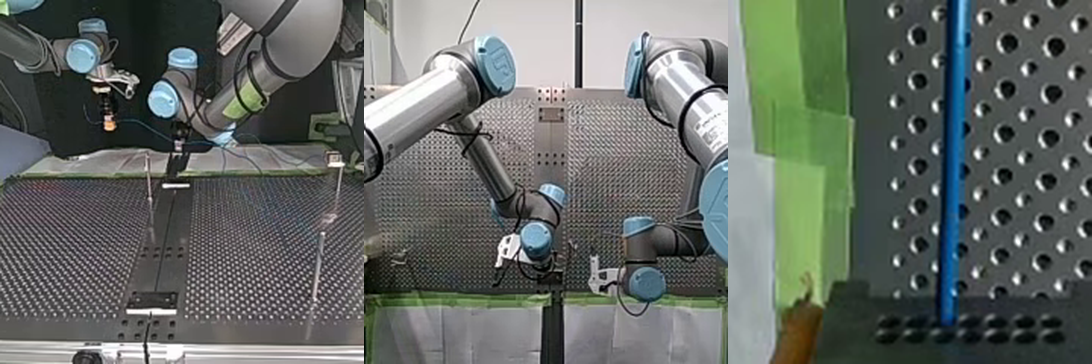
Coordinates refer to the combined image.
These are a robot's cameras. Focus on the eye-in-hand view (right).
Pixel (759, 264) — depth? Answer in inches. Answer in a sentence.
From the viewpoint of this photo, pixel (759, 264) is 18.2 in away.
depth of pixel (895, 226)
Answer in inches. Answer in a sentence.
From the lens, pixel (895, 226) is about 16.8 in away.
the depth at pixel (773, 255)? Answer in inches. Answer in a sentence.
From where the picture was taken, pixel (773, 255) is about 18.0 in away.
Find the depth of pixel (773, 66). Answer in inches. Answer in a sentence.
Measured from the camera, pixel (773, 66) is 16.4 in away.
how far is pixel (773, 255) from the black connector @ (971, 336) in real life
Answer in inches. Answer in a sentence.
The distance separating the black connector @ (971, 336) and pixel (773, 255) is roughly 13.6 in.
